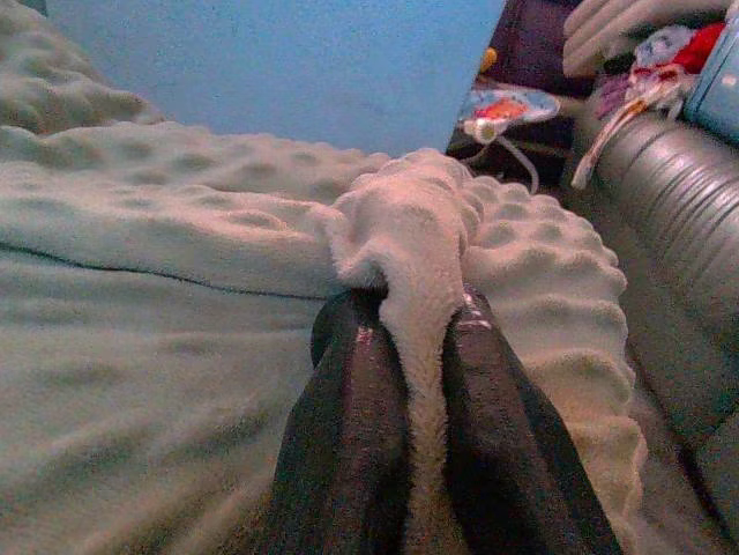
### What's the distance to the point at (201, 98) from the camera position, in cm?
37

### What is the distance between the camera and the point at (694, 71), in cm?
112

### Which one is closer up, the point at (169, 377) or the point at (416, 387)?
point at (416, 387)

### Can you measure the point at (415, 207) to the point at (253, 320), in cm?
4

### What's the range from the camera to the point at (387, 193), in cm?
9

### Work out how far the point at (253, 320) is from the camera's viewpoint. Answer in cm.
10

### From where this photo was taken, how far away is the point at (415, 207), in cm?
8

